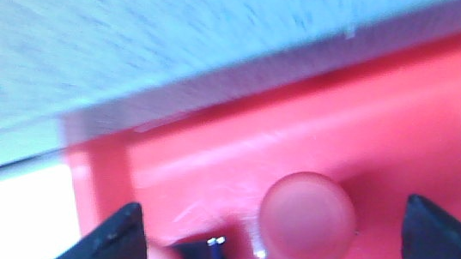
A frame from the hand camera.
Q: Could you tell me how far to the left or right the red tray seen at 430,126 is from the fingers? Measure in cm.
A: Just about 8.5cm right.
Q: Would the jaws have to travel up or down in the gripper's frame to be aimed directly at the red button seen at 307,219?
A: You'd move down.
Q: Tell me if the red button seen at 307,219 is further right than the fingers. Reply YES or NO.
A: YES
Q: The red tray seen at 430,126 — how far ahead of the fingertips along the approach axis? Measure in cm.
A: Around 12.5cm to go.
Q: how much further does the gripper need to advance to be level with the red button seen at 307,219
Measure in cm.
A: 4.1cm ahead.
